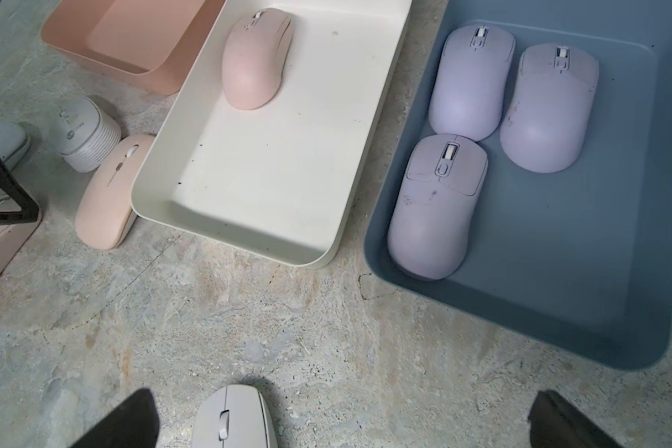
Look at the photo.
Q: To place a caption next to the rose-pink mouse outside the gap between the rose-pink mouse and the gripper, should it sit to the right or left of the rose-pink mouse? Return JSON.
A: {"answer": "left"}
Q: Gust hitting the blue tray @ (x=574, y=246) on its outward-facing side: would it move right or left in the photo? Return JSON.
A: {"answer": "left"}
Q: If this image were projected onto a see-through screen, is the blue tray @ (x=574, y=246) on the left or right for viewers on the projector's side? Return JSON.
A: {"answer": "right"}
